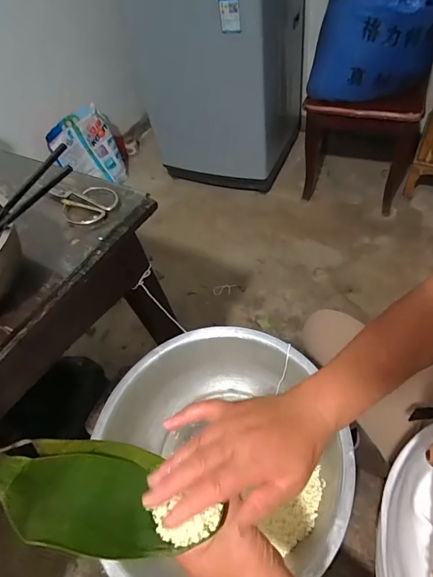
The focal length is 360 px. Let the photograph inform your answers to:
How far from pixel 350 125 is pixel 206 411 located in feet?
4.112

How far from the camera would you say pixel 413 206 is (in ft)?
4.705

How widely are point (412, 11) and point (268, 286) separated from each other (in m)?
0.926

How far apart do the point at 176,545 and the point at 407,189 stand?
4.875 feet

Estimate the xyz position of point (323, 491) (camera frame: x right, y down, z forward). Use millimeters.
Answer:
(150, 280, 518)

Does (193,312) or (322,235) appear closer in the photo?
(193,312)

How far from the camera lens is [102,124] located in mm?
1769

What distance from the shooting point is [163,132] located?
164.3cm

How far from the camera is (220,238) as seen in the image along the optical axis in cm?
147.9

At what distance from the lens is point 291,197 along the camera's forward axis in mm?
1583

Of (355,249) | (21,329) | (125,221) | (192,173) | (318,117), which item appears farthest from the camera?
(192,173)

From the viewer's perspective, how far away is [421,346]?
368 mm

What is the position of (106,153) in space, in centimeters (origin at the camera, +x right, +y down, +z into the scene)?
(-55.4, -68.5, 181.4)

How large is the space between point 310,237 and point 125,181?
1.056 m

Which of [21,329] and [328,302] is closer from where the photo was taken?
[21,329]

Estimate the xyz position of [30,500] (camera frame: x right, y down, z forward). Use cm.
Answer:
(-14.4, 16.4, 29.9)

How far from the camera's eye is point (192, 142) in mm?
1637

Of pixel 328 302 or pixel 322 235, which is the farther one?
pixel 322 235

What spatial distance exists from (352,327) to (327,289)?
2.084 feet

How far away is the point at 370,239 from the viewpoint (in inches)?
57.43

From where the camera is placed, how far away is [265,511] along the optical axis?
303 mm

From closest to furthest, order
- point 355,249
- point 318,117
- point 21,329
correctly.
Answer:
point 21,329 < point 318,117 < point 355,249

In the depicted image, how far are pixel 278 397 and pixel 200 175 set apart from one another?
1.567m
